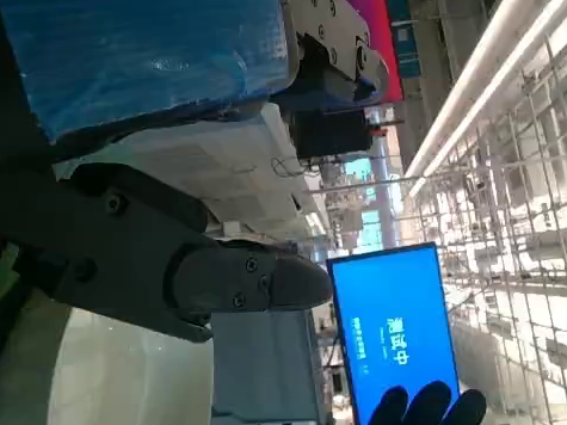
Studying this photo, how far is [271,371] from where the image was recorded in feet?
3.566

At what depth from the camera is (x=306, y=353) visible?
3.494 ft

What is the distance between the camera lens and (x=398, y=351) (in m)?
1.332

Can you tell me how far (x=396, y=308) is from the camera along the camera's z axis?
1.345 metres

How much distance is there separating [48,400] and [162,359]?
22.9cm

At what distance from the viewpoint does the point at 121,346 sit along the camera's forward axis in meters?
0.413

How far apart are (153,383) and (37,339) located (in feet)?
0.696

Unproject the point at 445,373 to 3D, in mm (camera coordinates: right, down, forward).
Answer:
(457, 451, 1309)

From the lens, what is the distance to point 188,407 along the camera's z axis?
0.457m

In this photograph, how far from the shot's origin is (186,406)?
45.7cm

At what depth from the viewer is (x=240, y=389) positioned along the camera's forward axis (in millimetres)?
1109

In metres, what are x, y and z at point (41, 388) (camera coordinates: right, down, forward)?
(-0.123, 0.089, 0.244)

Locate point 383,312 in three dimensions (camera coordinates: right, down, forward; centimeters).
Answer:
(29.0, 28.7, 134.9)

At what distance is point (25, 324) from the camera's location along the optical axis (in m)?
0.274
